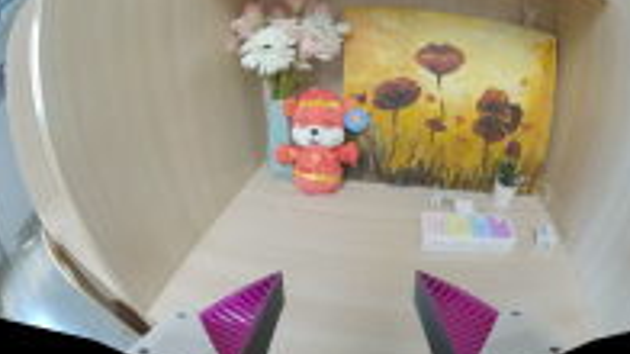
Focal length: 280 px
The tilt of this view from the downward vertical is 58°.
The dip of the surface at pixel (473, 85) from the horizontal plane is 79°.
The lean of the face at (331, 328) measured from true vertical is 90°.
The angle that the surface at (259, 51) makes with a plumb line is 55°.
